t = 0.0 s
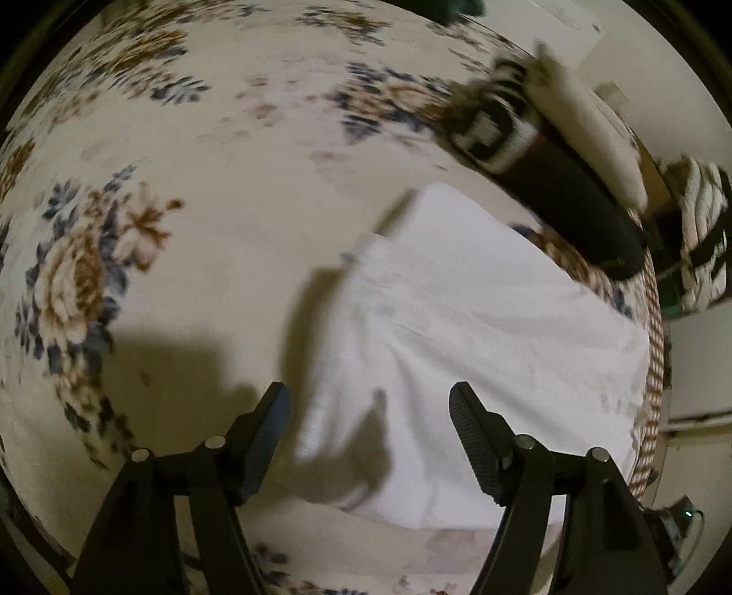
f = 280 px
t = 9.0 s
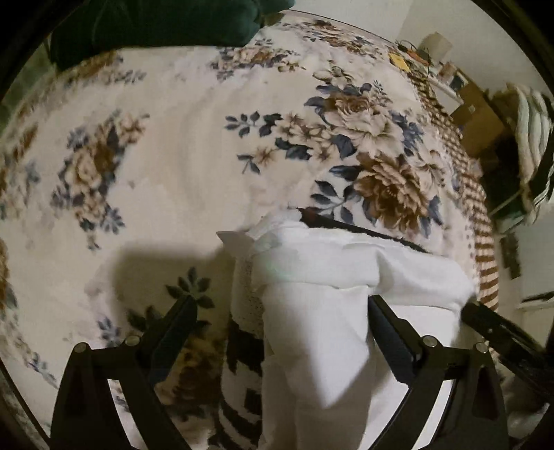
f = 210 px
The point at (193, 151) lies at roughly 21.7 cm from the camera.
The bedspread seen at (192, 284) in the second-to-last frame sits 14.8 cm from the camera.
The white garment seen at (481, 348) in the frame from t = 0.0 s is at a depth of 17.3 cm.
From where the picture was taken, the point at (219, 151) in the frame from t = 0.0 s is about 17.1 cm away.
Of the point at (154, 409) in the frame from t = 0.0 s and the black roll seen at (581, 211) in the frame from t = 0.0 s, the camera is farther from the black roll seen at (581, 211) in the frame from t = 0.0 s.
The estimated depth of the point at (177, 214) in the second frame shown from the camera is 19.9 cm.
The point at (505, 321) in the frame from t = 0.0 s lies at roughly 18.7 cm from the camera.
